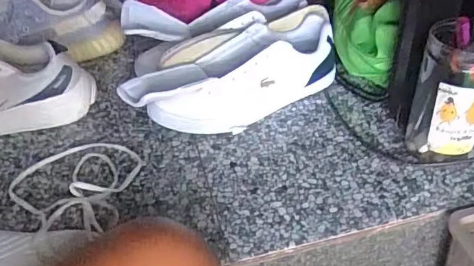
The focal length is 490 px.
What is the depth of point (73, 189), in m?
0.570
